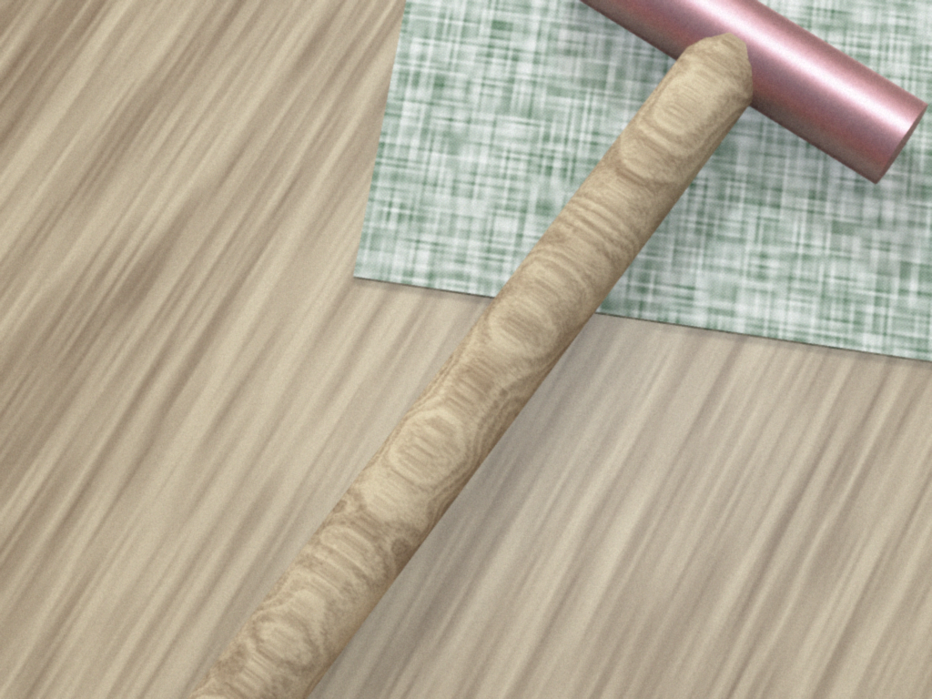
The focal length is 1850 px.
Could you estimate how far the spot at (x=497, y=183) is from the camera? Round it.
54 cm
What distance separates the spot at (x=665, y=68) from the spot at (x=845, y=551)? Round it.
15 cm
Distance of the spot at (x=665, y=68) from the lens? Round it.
55 cm
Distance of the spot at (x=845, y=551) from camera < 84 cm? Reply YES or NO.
YES
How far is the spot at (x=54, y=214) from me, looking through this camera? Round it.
54 cm
